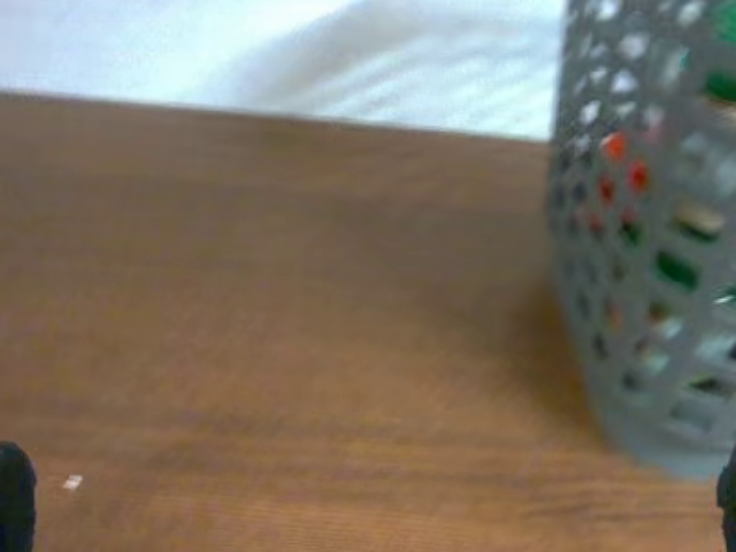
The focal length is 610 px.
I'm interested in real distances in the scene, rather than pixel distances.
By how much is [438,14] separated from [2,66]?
1.423 feet

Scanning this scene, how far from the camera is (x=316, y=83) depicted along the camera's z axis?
599 millimetres

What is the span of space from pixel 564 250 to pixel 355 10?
322 millimetres

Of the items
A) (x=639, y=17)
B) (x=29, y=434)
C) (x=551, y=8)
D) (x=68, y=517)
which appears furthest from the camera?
(x=551, y=8)

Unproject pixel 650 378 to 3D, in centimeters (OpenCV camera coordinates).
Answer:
(12.9, 4.7, 27.0)

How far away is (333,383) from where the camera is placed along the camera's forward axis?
0.33m

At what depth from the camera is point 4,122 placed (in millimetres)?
573

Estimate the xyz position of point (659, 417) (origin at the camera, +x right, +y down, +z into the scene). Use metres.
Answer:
(0.136, 0.066, 0.275)

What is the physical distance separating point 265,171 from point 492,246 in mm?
205

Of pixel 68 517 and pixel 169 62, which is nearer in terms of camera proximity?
pixel 68 517

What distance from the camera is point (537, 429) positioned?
31.4 cm

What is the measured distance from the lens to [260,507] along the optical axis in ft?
0.90

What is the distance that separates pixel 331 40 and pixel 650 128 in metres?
0.41

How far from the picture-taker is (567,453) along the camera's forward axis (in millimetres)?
302

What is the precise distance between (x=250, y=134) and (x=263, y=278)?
0.23 m

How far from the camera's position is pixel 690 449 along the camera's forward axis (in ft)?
0.92

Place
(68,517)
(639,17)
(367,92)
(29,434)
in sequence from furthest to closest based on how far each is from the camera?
(367,92) → (29,434) → (68,517) → (639,17)

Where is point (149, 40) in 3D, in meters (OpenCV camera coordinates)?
(-0.208, -0.225, 0.591)

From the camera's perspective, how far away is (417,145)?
58.1 centimetres

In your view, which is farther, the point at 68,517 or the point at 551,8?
the point at 551,8

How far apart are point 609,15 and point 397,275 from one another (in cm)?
20.8

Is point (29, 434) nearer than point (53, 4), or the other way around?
point (29, 434)

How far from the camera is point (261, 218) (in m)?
0.46
